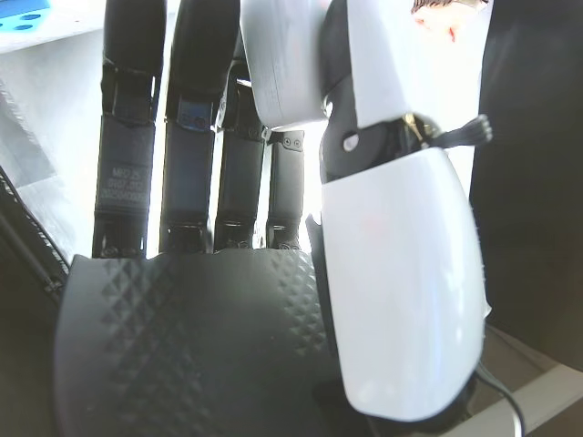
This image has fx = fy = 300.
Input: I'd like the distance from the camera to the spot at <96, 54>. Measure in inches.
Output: roughly 12.8 inches
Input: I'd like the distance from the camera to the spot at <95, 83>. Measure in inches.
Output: roughly 13.2 inches
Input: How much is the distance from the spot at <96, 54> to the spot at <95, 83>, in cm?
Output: roughly 3.0 centimeters
